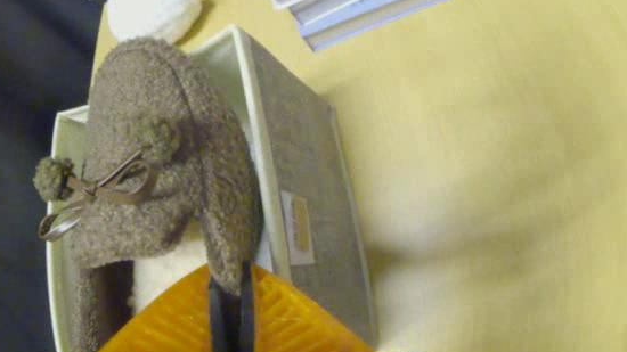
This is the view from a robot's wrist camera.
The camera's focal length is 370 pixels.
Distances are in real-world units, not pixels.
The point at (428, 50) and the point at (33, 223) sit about 64.2 cm from each other.
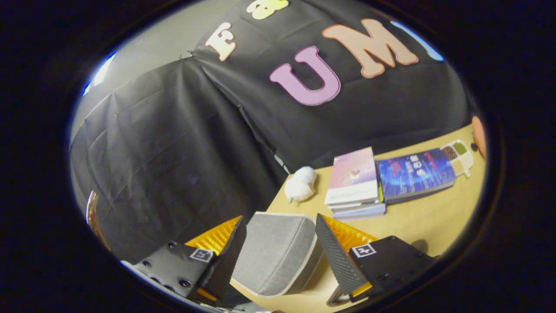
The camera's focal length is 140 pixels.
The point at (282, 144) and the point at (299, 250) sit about 71.8 cm from each other.
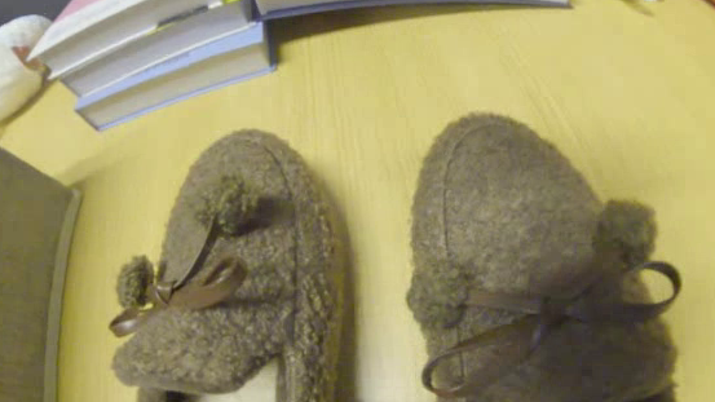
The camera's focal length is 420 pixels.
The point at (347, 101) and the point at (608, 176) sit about 15.3 cm from each other.
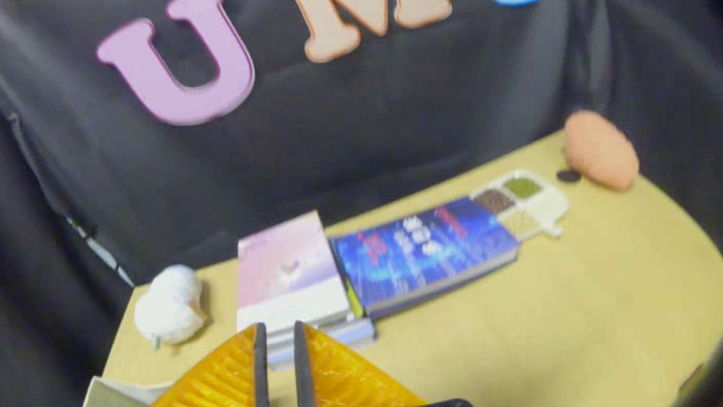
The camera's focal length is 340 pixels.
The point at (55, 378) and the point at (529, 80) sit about 138.4 cm from each other.
